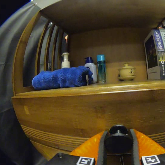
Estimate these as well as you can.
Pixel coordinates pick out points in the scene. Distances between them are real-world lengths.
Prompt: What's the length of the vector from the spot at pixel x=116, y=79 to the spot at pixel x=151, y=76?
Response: The estimated distance from the spot at pixel x=151, y=76 to the spot at pixel x=116, y=79 is 7.1 inches.

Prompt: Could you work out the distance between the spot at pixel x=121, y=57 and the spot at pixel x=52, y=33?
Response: Measured in 3D, the distance from the spot at pixel x=121, y=57 to the spot at pixel x=52, y=33 is 16.2 inches.

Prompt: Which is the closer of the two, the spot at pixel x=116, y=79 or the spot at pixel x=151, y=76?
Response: The spot at pixel x=116, y=79 and the spot at pixel x=151, y=76 differ in depth, and the closer of them is the spot at pixel x=151, y=76.

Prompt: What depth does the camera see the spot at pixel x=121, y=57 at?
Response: The camera's distance to the spot at pixel x=121, y=57 comes out to 18.4 inches.

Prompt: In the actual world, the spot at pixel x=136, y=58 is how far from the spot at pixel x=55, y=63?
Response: Going straight from the spot at pixel x=136, y=58 to the spot at pixel x=55, y=63 covers 16.6 inches.

